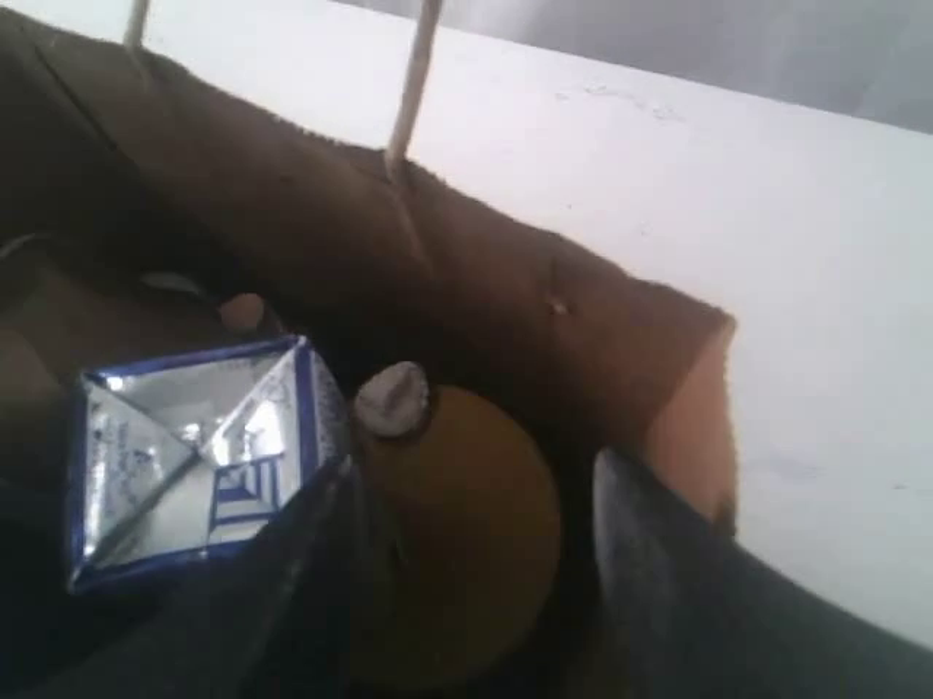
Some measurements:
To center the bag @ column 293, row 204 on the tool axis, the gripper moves 4.5 cm to the left and 3.6 cm up.
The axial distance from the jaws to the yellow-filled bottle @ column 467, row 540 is 7.3 cm.
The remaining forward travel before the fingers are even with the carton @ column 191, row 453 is 1.1 cm.
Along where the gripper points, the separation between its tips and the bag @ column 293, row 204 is 8.4 cm.
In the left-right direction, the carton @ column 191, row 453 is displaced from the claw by 5.0 cm to the left.
